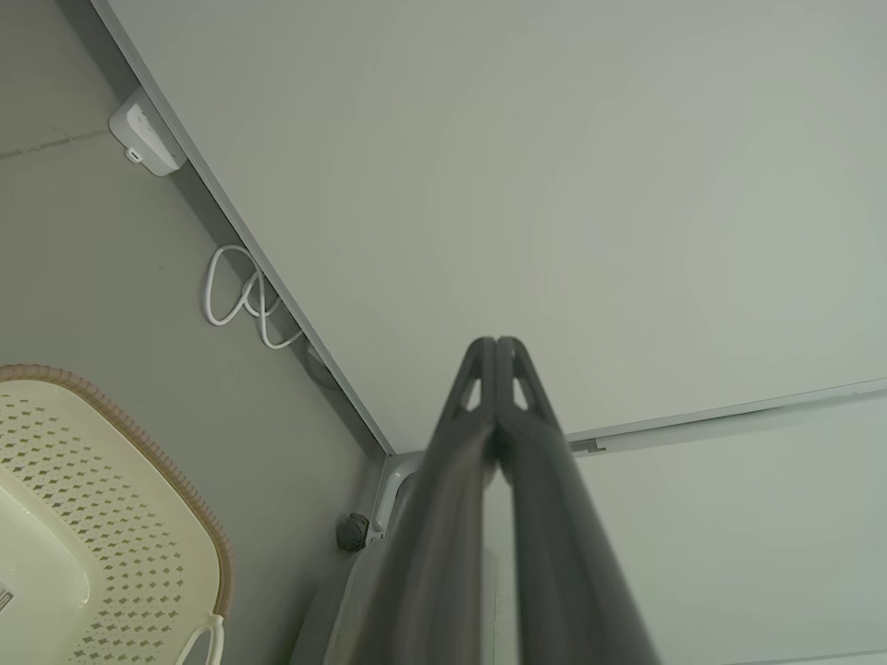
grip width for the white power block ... 5.9 cm
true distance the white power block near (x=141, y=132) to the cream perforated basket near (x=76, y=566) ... 52.8 cm
